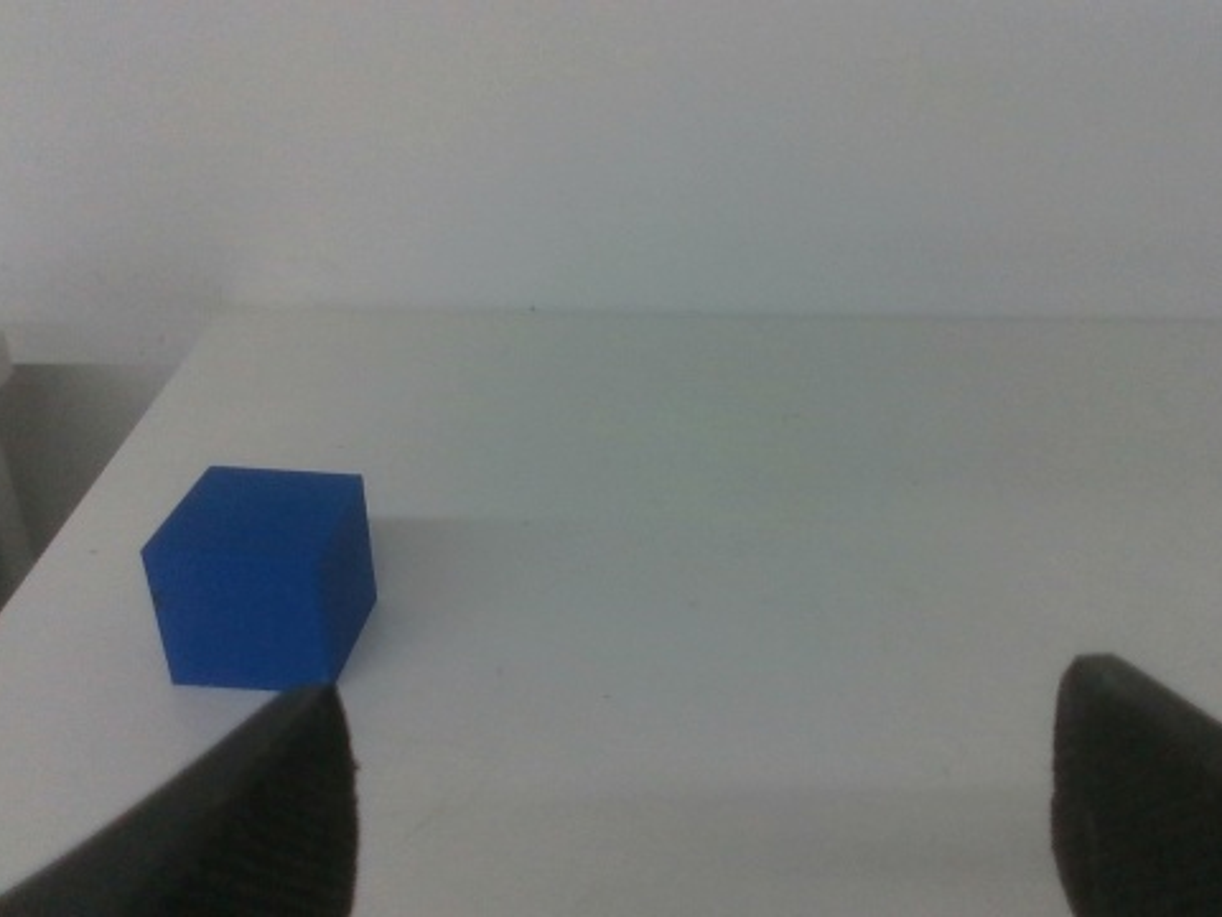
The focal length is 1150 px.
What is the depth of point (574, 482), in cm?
48.0
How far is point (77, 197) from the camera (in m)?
0.60
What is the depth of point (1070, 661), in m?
0.38
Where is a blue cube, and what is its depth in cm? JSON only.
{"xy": [255, 556], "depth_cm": 34.0}
